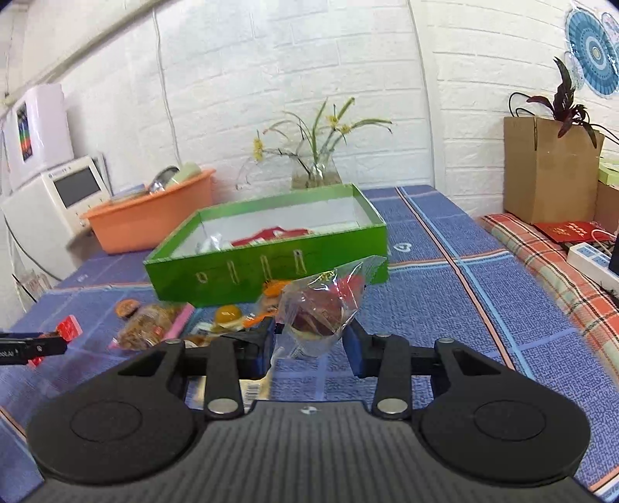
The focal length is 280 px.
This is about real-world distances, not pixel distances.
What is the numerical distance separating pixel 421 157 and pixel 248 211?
17.51 inches

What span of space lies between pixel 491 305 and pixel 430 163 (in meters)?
0.508

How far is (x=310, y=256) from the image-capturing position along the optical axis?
29.4 centimetres

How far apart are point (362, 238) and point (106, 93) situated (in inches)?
35.51

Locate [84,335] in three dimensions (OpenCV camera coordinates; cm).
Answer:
(-30.6, 11.3, 29.0)

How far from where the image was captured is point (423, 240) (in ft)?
1.288

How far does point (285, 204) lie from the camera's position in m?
0.481

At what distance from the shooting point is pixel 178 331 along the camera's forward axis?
10.36 inches

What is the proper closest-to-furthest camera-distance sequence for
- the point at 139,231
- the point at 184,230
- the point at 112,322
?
the point at 112,322
the point at 184,230
the point at 139,231

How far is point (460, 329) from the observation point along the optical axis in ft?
0.732

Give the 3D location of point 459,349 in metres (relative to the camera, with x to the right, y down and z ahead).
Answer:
(0.047, 0.031, 0.078)

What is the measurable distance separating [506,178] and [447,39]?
1.279 feet

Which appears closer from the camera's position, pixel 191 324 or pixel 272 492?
pixel 272 492

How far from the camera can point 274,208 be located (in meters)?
0.483

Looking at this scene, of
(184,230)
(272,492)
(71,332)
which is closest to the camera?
(272,492)

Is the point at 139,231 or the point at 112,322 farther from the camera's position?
the point at 139,231

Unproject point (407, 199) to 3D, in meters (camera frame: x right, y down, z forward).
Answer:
(0.206, -0.110, 0.578)

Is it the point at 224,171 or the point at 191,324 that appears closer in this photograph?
the point at 191,324

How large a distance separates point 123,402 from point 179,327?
0.240 metres

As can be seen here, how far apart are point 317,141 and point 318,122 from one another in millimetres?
62

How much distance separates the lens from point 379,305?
0.278 metres

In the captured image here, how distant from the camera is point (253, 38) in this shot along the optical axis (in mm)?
555

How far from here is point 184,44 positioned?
56.3 centimetres
